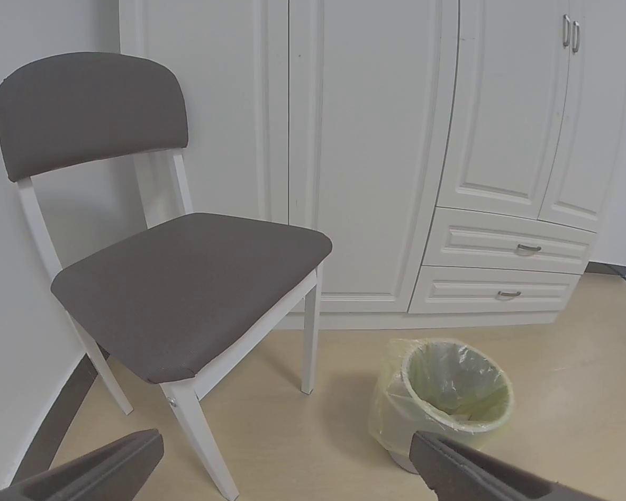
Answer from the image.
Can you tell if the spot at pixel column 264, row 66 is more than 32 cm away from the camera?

yes

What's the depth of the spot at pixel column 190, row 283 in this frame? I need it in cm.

33.3

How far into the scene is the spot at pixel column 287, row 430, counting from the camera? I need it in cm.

55.8

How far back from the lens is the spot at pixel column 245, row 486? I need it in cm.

42.1

